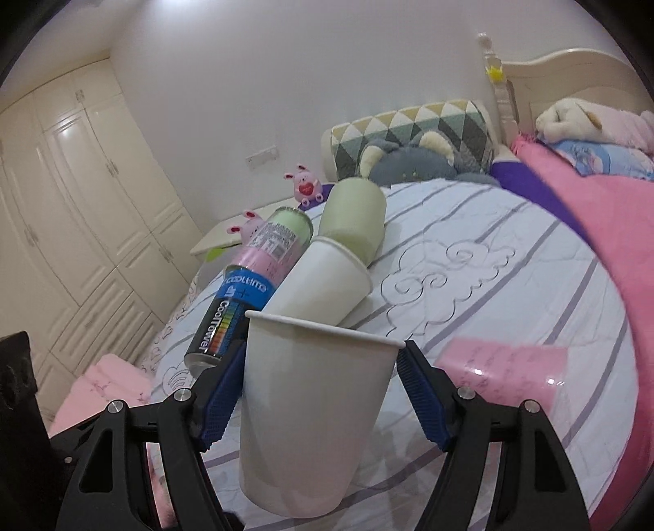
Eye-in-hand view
Between the spot at [164, 163] and the spot at [291, 217], which is at greater depth?
Answer:
It would be the spot at [164, 163].
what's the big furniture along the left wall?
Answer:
It's a white built-in wardrobe with panelled doors and drawers.
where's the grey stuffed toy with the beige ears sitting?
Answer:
in front of the triangle-patterned cushion
Tell me the distance from the viewpoint to the pink cup at [505, 378].
Answer:
8.1 cm from the camera.
Camera distance of the spot at [458, 379]?
Answer:
That's 9.6 cm.
Estimate the distance from the camera to the spot at [263, 199].
Answer:
The spot at [263, 199] sits about 150.6 cm away.
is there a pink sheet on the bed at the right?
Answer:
yes, there is
